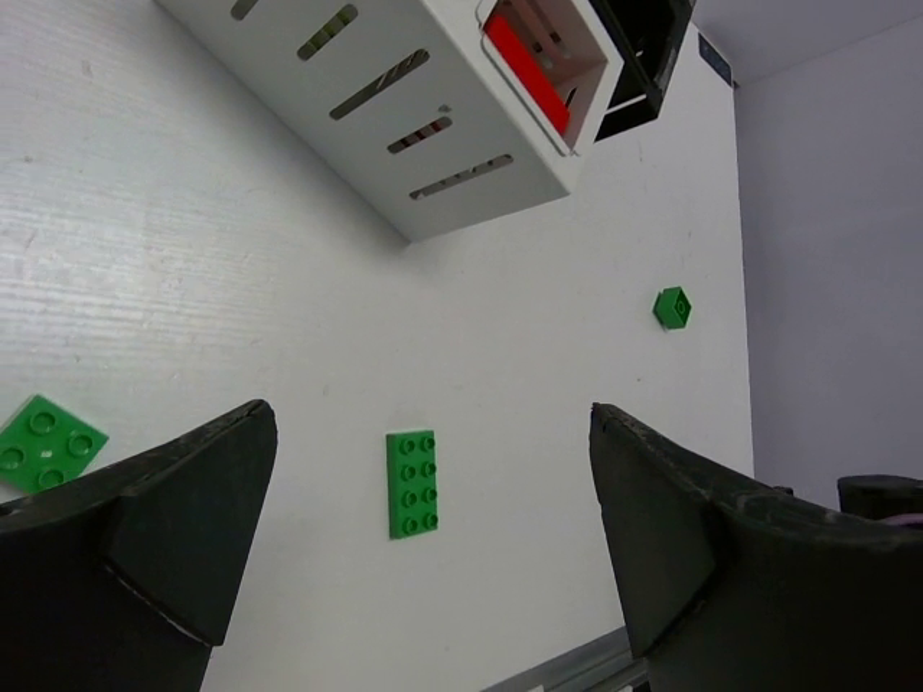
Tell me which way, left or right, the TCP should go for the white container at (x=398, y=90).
Left
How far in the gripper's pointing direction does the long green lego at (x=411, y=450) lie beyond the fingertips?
Approximately 0.092 metres
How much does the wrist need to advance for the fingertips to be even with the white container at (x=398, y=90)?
Approximately 0.180 metres
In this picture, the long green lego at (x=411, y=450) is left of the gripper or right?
Left
